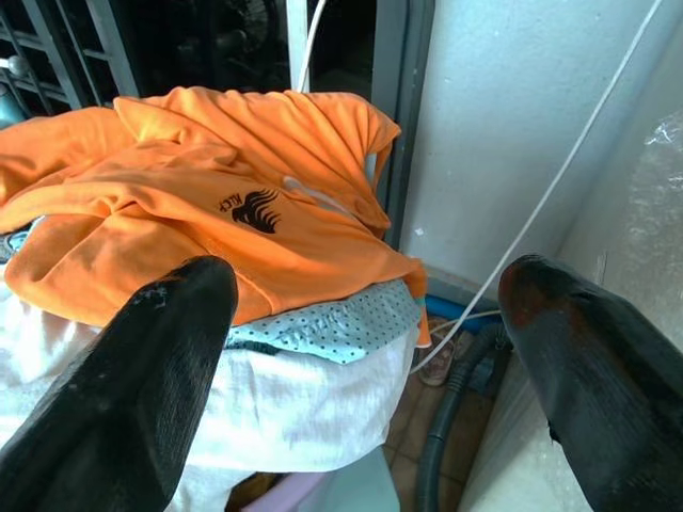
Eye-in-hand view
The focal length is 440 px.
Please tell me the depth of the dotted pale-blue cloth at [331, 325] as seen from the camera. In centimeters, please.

Around 22.4 cm.

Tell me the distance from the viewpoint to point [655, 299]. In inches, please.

I'd say 9.1 in.

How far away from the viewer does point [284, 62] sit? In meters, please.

1.007 m from the camera.

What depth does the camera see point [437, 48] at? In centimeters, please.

Roughly 72.3 cm.

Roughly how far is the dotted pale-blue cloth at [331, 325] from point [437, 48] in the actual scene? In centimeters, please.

It's about 64.7 cm.

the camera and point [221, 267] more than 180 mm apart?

No.

